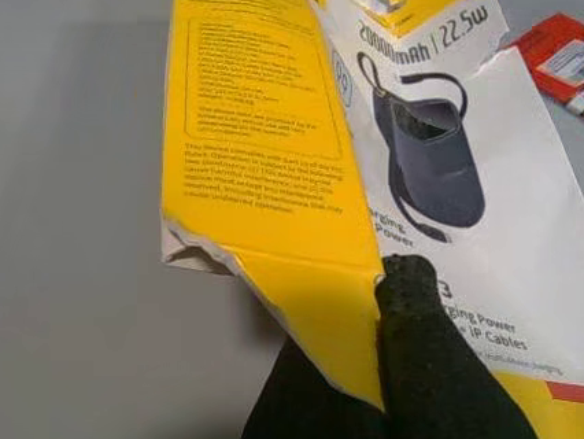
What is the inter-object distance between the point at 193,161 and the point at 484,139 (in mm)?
121

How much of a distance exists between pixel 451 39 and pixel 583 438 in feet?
0.45

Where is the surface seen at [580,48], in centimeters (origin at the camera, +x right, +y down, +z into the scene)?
(13.7, -8.1, 26.2)

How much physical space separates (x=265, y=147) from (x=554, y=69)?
0.655ft

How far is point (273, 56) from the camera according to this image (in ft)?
0.39

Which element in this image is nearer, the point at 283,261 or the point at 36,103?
the point at 283,261

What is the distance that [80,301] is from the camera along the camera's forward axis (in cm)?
14.8

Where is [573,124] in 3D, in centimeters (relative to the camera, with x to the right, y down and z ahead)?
(11.4, -3.9, 22.4)

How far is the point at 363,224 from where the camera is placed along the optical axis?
9.5cm

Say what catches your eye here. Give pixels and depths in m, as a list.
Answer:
- torn yellow-and-white package (421, 198): 0.148 m

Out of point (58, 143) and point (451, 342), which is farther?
point (58, 143)

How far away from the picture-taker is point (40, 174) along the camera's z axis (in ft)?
0.58

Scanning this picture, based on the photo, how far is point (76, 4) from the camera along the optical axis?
9.61 inches

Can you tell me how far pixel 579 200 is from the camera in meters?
0.18

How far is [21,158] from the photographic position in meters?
0.18

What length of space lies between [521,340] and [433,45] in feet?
0.37

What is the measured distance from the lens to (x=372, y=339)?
76 millimetres

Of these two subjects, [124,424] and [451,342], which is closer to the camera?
[451,342]
